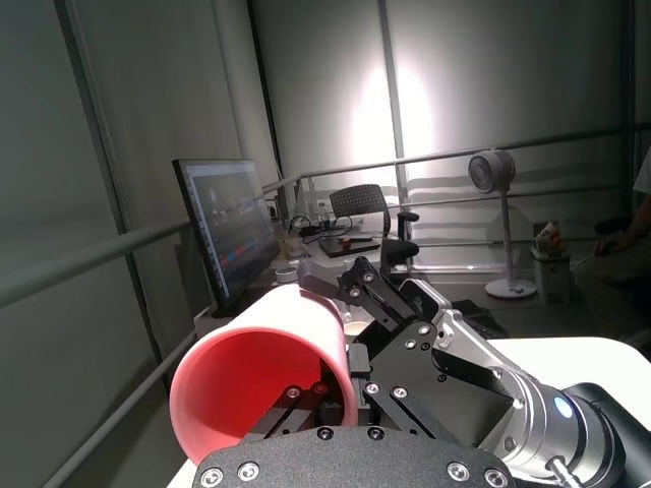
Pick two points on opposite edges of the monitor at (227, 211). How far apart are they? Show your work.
Physical size ~ 35.9 cm
Opposite edges: (212, 160), (250, 282)
Apparent size = sqrt((250 - 212)**2 + (282 - 160)**2) = 128 px
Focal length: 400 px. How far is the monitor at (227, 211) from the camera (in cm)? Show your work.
Depth = focal length * physical size / apparent size = 400 * 35.9 / 128 = 112.2 cm
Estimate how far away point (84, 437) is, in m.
0.980
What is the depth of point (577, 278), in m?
2.043
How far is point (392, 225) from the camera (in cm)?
304.5
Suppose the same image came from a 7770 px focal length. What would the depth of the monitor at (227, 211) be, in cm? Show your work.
Depth = focal length * physical size / apparent size = 7770 * 35.9 / 128 = 2179.2 cm
